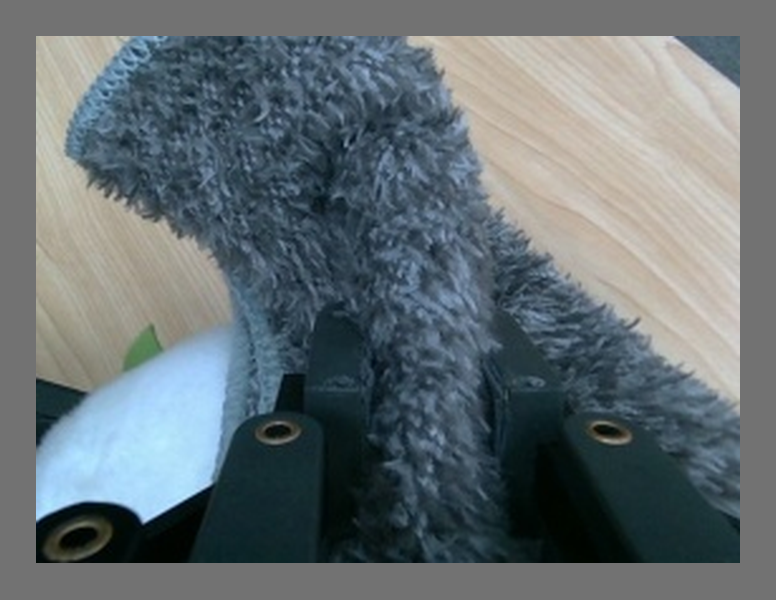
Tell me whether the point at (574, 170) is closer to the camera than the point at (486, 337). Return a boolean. False
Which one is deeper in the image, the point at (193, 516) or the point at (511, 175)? The point at (511, 175) is further.
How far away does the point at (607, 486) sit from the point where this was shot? About 6.2 centimetres.
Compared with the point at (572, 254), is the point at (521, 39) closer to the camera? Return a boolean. False
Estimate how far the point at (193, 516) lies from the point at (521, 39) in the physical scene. Around 31.2 centimetres, point to point.
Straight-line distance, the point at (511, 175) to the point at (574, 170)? Approximately 3.1 centimetres.
